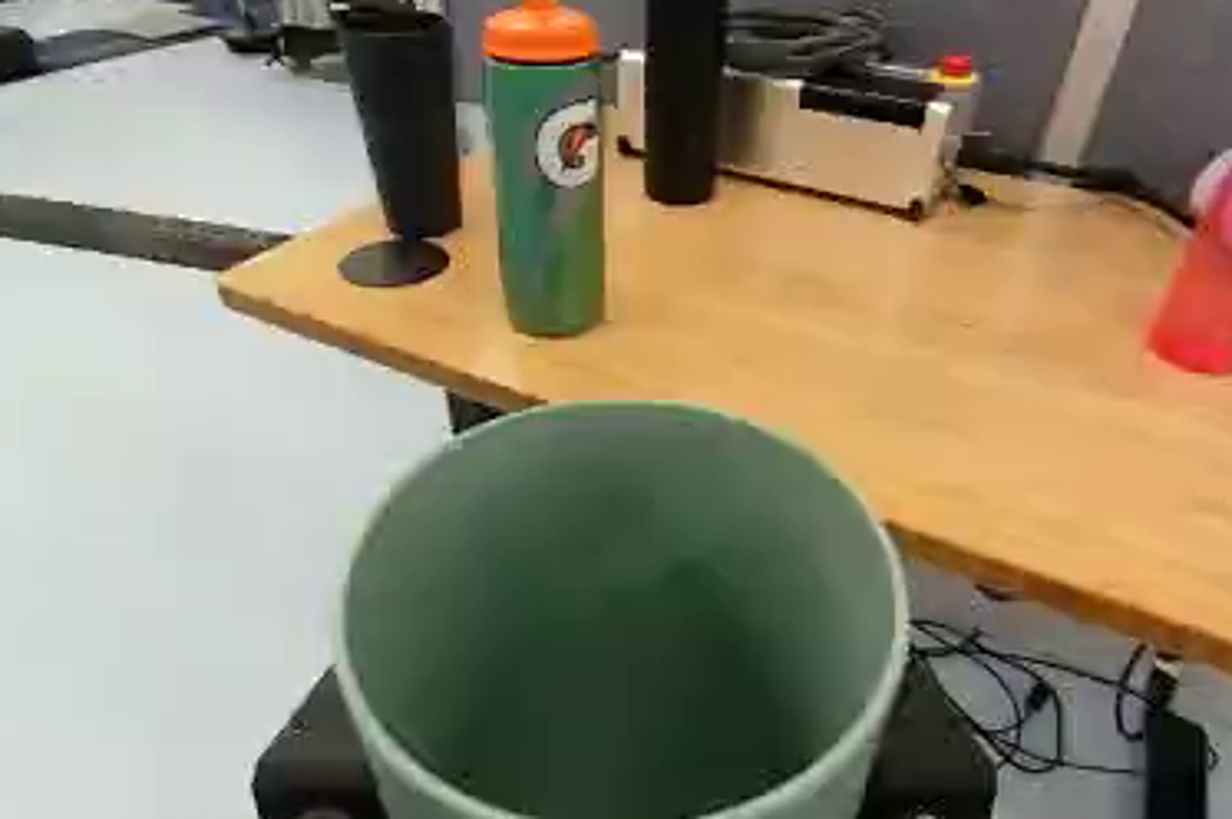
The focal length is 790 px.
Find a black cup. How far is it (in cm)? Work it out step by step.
Pixel: (398, 54)
Edge pixels: (364, 126), (453, 116)
Span in pixels = √((453 - 364)² + (126 - 116)²) = 90 px
Real span ≈ 6.9 cm
Distance = focal length × real span / span in pixels = 790 × 6.9 / 90 = 60.6 cm
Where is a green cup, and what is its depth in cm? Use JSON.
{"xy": [619, 642], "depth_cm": 15.4}
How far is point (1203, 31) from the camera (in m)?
0.720
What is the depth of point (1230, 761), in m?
1.006
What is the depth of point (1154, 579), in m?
0.396
